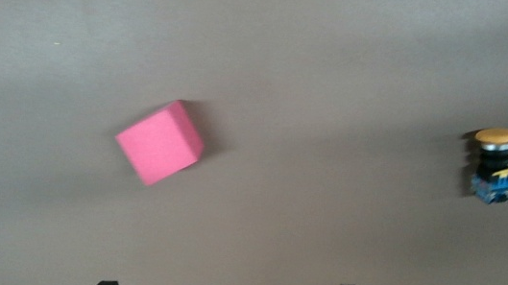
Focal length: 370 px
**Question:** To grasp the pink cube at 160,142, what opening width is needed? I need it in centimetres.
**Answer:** 7.8 centimetres

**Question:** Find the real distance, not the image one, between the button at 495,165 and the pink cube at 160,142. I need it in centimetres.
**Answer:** 35.5 centimetres

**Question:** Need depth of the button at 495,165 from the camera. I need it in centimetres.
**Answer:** 40.0 centimetres

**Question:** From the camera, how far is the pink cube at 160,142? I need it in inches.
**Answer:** 14.3 inches

